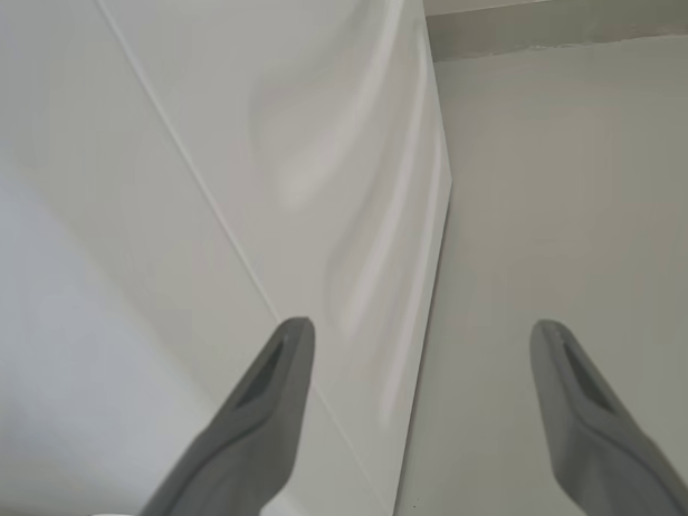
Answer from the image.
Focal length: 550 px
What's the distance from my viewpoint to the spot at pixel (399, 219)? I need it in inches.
Around 16.9 in
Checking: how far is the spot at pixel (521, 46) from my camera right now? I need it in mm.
Around 882 mm
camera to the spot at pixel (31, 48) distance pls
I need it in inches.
Around 5.2 in
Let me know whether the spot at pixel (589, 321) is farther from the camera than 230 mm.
Yes
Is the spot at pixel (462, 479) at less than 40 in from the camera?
Yes
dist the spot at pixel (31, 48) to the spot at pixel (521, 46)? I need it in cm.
Around 88.4 cm
